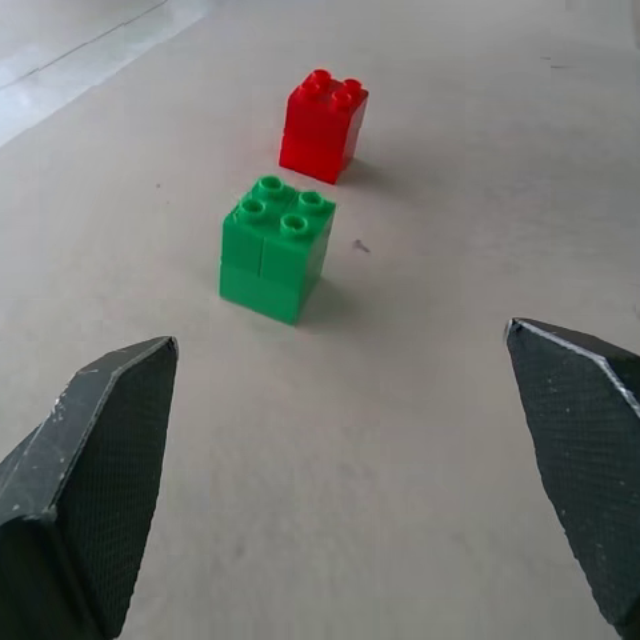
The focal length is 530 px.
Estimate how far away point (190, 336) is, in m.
0.19
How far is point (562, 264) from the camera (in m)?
0.24
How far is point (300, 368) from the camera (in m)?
0.18
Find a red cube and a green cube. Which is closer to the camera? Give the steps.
Red cube: at (324, 123), depth ≈ 23.6 cm
Green cube: at (275, 248), depth ≈ 17.6 cm
Comparison: 17.6 < 23.6
Closer to the camera: green cube
